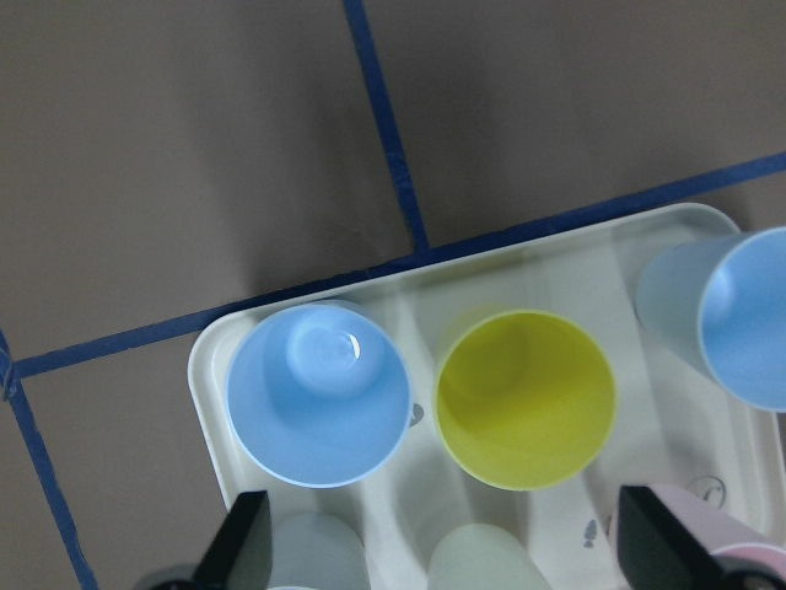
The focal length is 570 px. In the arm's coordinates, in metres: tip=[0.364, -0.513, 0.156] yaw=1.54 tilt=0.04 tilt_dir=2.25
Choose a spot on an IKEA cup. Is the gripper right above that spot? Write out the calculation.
IKEA cup: at (317, 384)
Where the gripper would land: (413, 376)
Offset right in the image ~ -0.052 m
Offset up in the image ~ -0.001 m
Image right, in the arm's axes = (cos(yaw), sin(yaw)) = (cos(1.54), sin(1.54)) = (0.031, 1.000)
Image up, in the arm's axes = (-sin(yaw), cos(yaw)) = (-1.000, 0.031)
Move = offset right * image right + offset up * image up = -0.052 * (0.031, 1.000) + (-0.001) * (-1.000, 0.031) = (-0.001, -0.052) m
New position = tip + move = (0.364, -0.513) + (-0.001, -0.052) = (0.363, -0.565) m
Distance to move = sqrt((-0.001)**2 + (-0.052)**2) = 0.052 m
Lined up (within 0.02 m)? 0.052 >= 0.02, so no
